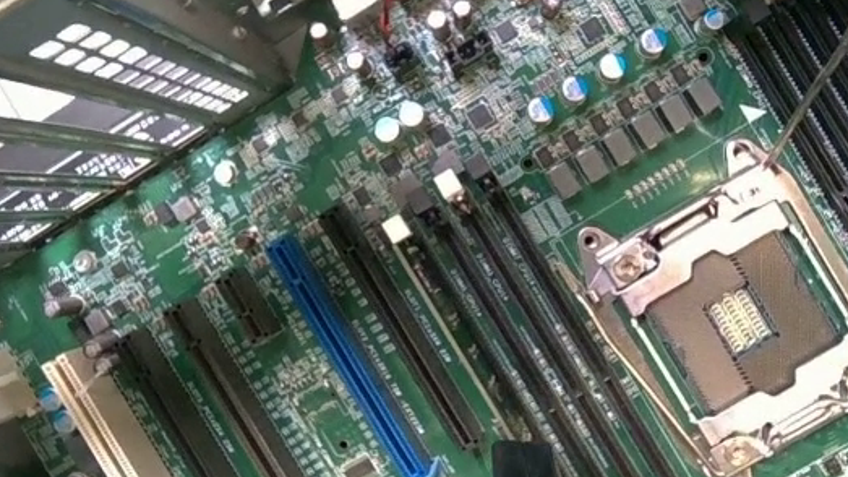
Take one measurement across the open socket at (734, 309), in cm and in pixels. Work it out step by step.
Physical size ≈ 8.3 cm
Edge pixels: (678, 212), (806, 434)
Size in pixels = √((806 − 678)² + (434 − 212)²) = 256 px
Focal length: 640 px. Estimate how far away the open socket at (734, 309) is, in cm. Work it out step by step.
Distance = focal length × physical size ÷ size in pixels = 640 × 8.3 ÷ 256 = 20.8 cm
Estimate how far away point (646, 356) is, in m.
0.210
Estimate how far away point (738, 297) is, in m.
0.209
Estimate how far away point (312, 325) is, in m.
0.206
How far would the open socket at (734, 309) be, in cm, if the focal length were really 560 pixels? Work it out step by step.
Distance = focal length × physical size ÷ size in pixels = 560 × 8.3 ÷ 256 = 18.2 cm
